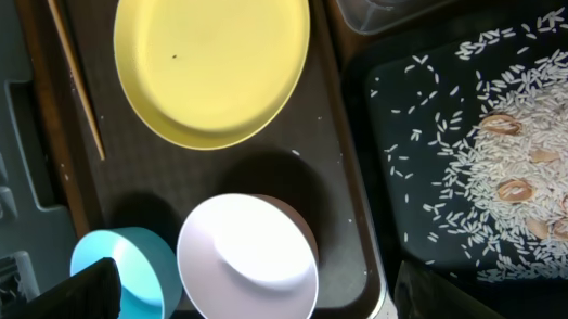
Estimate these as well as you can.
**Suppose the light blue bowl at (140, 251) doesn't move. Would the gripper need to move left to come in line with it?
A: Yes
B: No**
A: Yes

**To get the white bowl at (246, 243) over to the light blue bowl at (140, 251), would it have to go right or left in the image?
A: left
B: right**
A: left

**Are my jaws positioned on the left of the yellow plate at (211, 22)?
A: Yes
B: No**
B: No

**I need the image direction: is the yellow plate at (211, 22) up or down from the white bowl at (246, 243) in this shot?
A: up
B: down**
A: up

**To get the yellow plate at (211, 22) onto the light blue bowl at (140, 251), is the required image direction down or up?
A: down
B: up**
A: down

